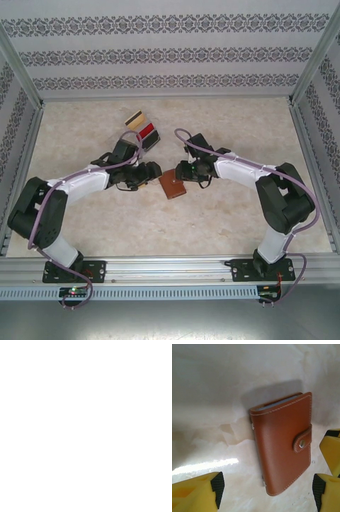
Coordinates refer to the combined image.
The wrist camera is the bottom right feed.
* **tool tip to the holder at (282, 445) along axis:** 48 mm
